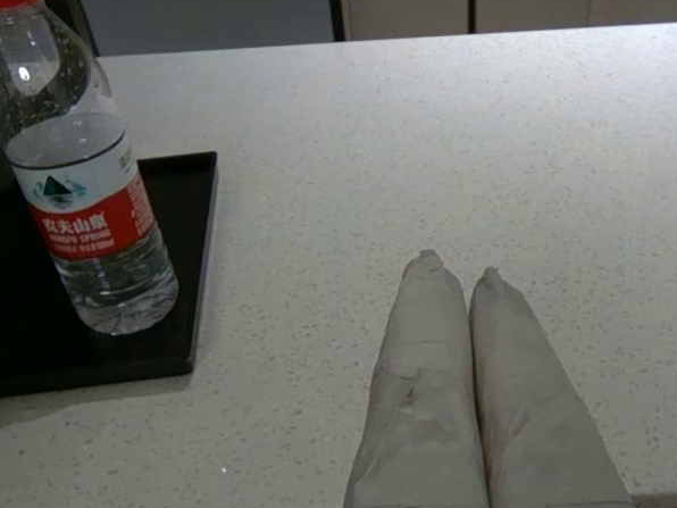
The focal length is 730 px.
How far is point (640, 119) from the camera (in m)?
0.61
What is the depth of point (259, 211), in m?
0.54
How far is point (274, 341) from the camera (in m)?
0.44
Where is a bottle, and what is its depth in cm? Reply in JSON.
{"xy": [59, 124], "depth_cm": 35.8}
